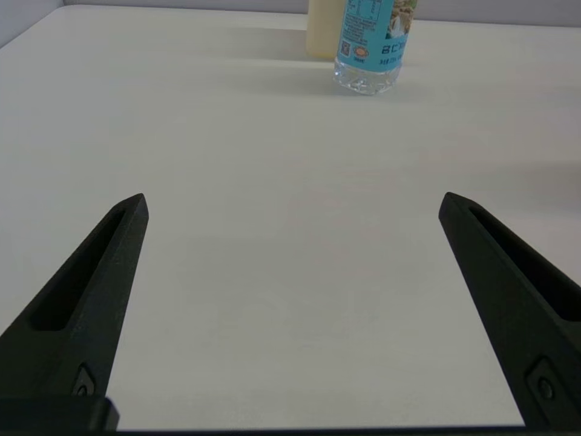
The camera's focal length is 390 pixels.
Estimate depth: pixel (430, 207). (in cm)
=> 27.4cm.
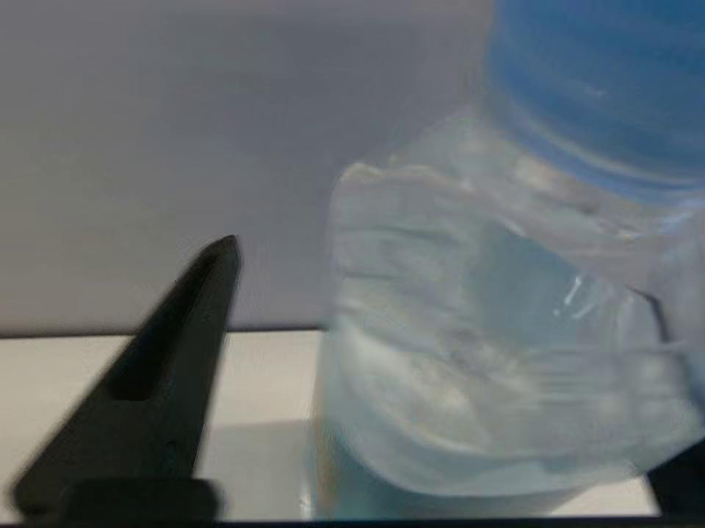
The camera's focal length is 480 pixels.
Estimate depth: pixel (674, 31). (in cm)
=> 13.0cm.
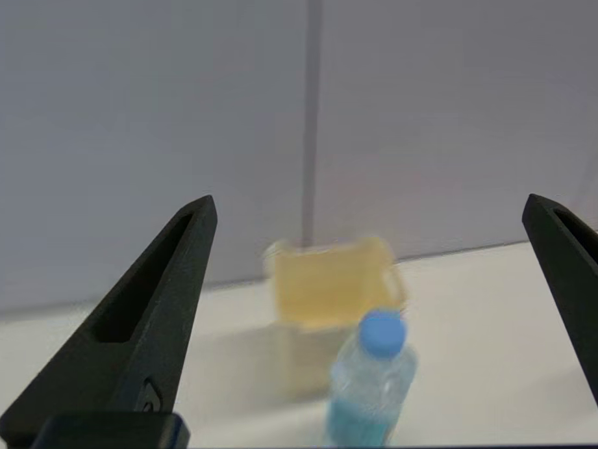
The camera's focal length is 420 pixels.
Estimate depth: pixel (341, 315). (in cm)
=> 49.1cm.
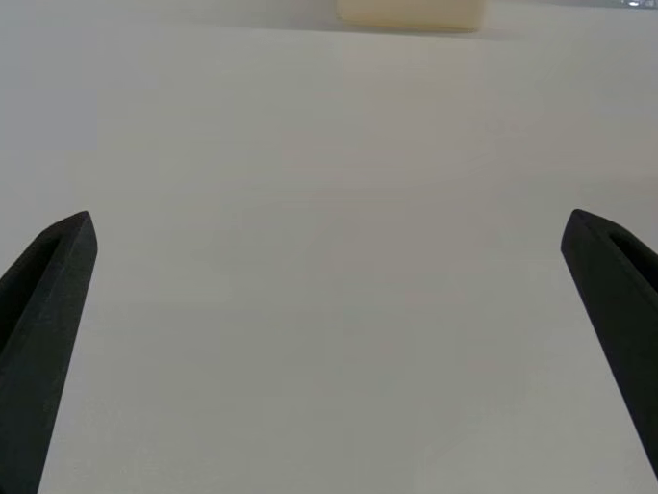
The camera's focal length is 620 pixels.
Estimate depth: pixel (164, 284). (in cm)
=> 24.6cm.
